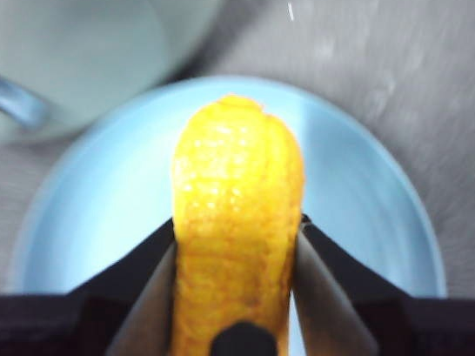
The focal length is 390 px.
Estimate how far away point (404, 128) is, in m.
0.209
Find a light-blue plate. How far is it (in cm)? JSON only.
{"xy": [103, 198], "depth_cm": 22.1}
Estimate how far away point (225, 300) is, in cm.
9.7
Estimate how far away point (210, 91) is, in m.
0.213
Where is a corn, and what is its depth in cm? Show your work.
Pixel: (237, 175)
Edges: (174, 225), (297, 225)
Span in pixels = 297 - 174 = 123 px
Real span ≈ 3.4 cm
Depth = focal length · real span / span in pixels = 390 · 3.4 / 123 = 10.8 cm
